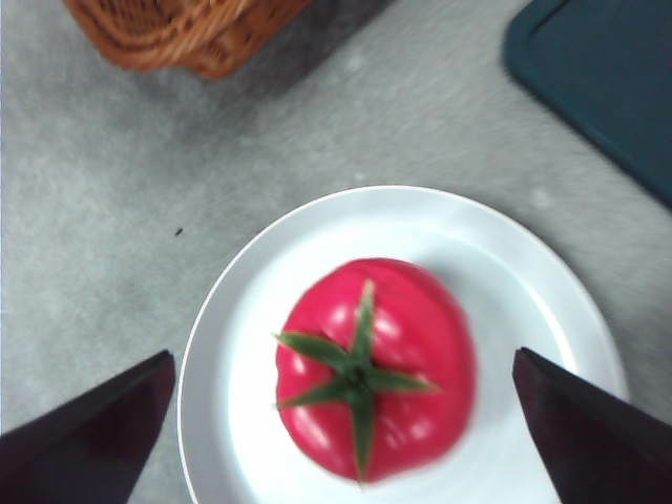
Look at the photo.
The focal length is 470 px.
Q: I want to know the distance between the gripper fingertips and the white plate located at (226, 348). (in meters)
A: Around 0.123 m.
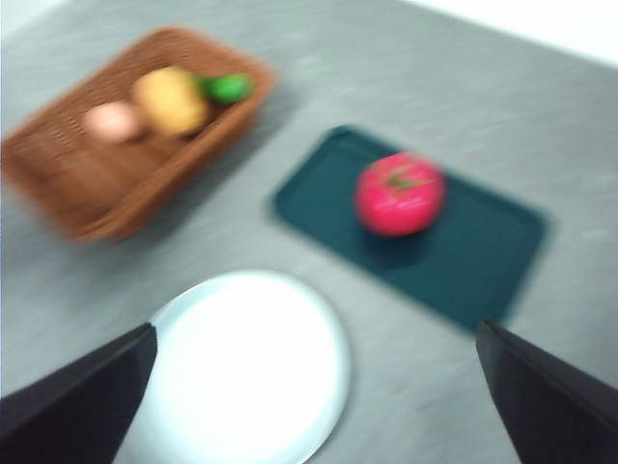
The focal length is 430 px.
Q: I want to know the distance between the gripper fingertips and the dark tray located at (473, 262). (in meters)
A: Around 0.345 m.
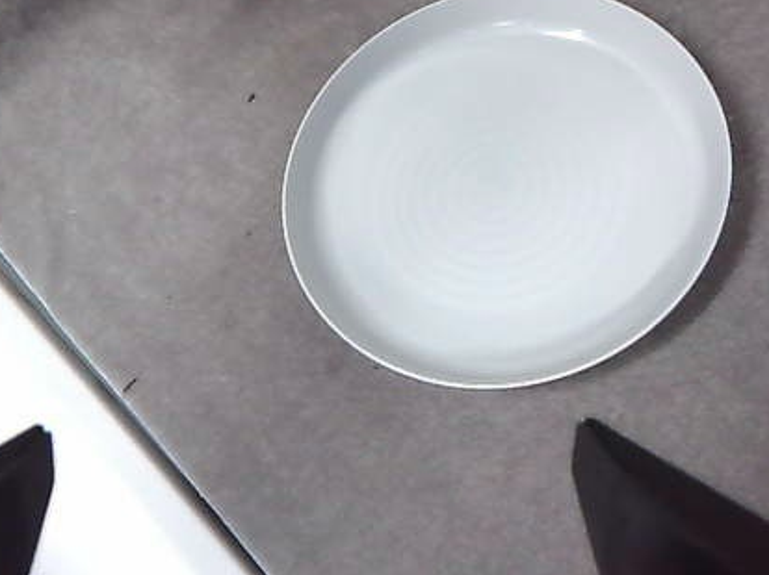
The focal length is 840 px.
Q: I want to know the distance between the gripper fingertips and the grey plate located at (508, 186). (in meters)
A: Around 0.261 m.
